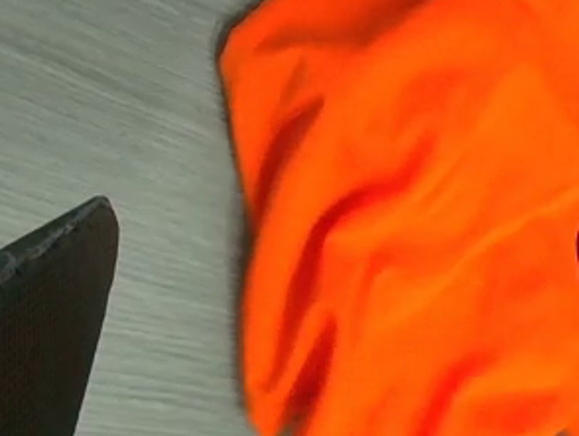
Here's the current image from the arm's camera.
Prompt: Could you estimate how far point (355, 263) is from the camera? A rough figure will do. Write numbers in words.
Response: Thirty-four centimetres

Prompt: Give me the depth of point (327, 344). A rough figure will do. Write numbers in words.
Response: Thirty-four centimetres

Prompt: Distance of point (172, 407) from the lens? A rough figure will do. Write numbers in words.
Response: Thirty-three centimetres

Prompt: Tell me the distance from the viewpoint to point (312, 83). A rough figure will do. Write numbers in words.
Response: Thirty-one centimetres

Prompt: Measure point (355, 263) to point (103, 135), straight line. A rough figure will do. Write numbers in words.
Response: Twelve centimetres

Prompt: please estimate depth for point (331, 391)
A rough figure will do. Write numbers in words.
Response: Thirty-five centimetres

